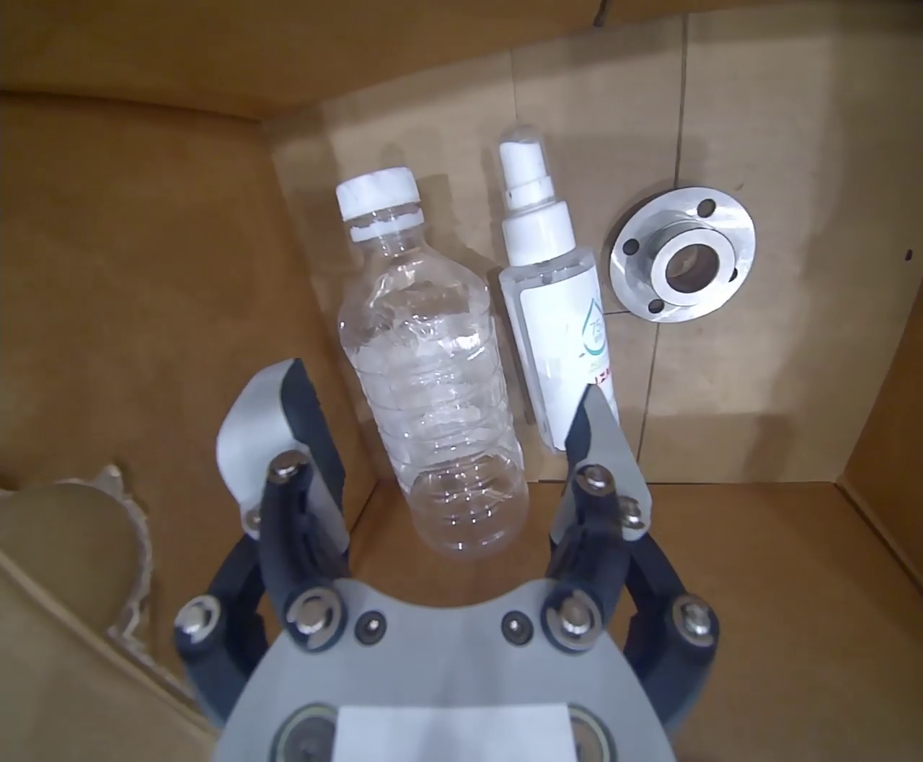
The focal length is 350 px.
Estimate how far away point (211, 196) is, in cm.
13.9
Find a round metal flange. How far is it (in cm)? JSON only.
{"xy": [681, 255], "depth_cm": 14.1}
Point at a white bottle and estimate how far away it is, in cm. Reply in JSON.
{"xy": [549, 286], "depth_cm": 13.5}
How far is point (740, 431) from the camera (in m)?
0.185
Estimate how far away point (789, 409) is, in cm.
17.3
